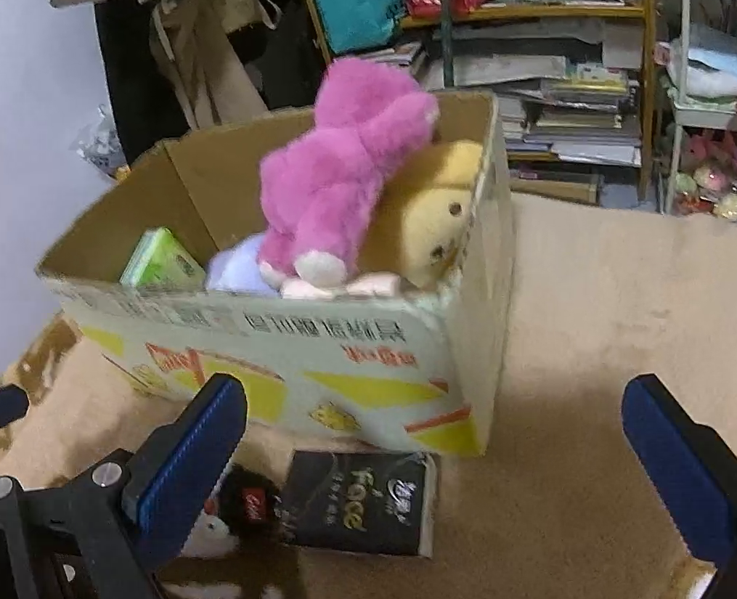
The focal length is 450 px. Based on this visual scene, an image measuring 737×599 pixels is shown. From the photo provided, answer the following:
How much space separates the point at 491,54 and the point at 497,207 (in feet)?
2.568

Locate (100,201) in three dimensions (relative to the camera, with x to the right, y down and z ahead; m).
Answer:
(-0.180, -0.058, 0.254)

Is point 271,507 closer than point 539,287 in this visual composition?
Yes

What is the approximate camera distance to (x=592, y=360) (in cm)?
20.9

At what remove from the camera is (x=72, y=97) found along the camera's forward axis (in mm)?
897

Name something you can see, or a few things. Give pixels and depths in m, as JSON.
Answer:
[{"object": "toy", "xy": [219, 526], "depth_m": 0.182}, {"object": "white trolley", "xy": [727, 87], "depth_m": 0.466}, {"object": "green pack", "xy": [165, 261], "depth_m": 0.277}, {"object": "yellow plush", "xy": [430, 218], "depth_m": 0.214}, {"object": "shelf", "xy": [545, 13], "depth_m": 0.636}]

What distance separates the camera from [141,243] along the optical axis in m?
0.285

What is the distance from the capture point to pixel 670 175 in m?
0.655

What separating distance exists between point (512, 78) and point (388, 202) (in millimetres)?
739

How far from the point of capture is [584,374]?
20.6 centimetres

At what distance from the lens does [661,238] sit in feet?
0.808

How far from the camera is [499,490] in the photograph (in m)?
0.183

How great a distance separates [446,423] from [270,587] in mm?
119

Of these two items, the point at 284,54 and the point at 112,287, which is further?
the point at 284,54

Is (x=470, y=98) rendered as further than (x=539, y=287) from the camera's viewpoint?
No

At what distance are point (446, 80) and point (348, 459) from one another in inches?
27.90

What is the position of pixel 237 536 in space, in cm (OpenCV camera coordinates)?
(-6.7, 11.6, 19.3)

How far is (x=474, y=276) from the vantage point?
143mm
